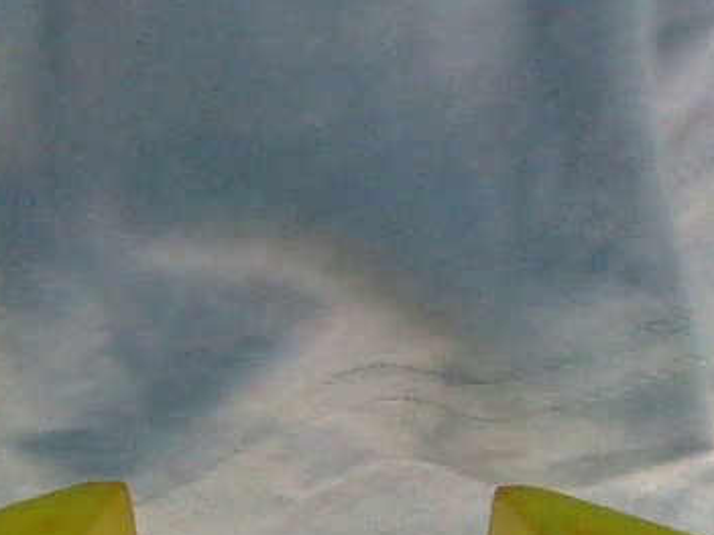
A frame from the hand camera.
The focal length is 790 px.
Operator: Q: distance between the spot at pixel x=485, y=27 and the spot at pixel x=188, y=474? In millimeters, please.
Robot: 105 millimetres
Operator: I want to know how far the spot at pixel x=485, y=27 is from the camera. In millimeters, please.
Robot: 156 millimetres
Operator: The spot at pixel x=72, y=153: more than 200 millimetres from the lens or not?
Robot: no
Operator: please estimate depth for the spot at pixel x=236, y=137
In millimeters, please.
Robot: 147 millimetres
Operator: How much is the distance from the spot at pixel x=485, y=15 to the spot at pixel x=135, y=338? In millimeters, please.
Robot: 92 millimetres
Operator: how far away is the spot at pixel x=135, y=338 from the camera in this shot
In millimeters, please.
Robot: 149 millimetres
Operator: From this vantage point, how far off is the spot at pixel x=485, y=15? In millimeters, please.
Robot: 155 millimetres
